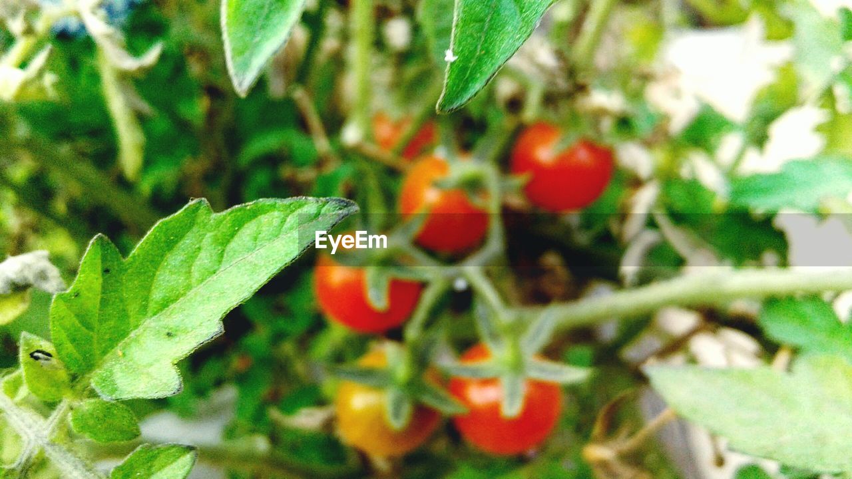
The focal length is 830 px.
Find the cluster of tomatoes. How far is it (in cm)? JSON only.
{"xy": [455, 237], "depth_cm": 21.8}
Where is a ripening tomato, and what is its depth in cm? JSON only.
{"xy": [490, 417], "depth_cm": 19.5}
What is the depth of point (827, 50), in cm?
15.6
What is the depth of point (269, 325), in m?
0.199
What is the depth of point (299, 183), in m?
0.217
